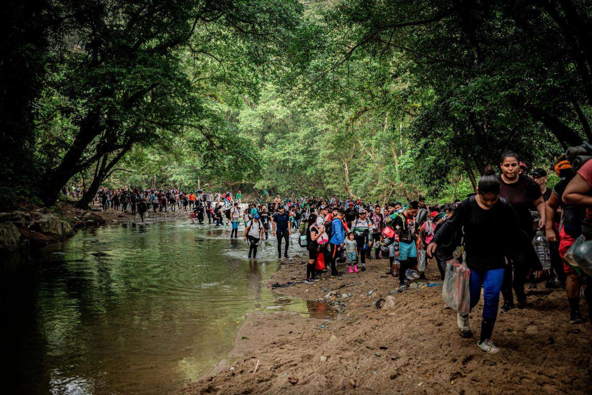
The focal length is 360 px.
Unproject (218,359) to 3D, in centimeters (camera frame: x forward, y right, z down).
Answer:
(522, -113, 234)

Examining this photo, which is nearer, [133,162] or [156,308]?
[156,308]

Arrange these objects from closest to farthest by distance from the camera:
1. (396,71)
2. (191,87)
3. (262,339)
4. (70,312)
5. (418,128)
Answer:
(262,339)
(70,312)
(418,128)
(396,71)
(191,87)

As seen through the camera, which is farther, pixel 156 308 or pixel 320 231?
pixel 320 231

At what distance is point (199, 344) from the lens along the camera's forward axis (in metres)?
5.75

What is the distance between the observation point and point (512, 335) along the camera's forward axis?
4211 millimetres

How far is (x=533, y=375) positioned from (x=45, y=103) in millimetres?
20419

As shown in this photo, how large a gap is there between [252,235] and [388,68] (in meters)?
9.36

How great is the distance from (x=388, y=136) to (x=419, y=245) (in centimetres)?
2068

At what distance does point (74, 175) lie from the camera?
2778cm

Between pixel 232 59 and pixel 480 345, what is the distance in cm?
1897

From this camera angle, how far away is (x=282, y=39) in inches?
611

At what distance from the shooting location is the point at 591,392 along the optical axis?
9.84ft

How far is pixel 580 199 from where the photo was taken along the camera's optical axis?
325 cm

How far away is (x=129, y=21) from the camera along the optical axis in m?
15.9

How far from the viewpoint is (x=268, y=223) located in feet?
59.4

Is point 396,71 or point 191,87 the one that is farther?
point 191,87

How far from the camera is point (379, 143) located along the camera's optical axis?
1209 inches

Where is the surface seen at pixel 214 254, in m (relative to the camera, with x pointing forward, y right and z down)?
(14.74, -3.32, 2.30)

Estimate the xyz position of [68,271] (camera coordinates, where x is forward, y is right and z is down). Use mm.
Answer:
(11000, -6909, 2243)

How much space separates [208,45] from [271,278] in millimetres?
14577

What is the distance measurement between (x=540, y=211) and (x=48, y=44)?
16648 mm

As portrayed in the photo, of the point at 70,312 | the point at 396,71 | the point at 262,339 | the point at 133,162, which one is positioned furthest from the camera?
the point at 133,162
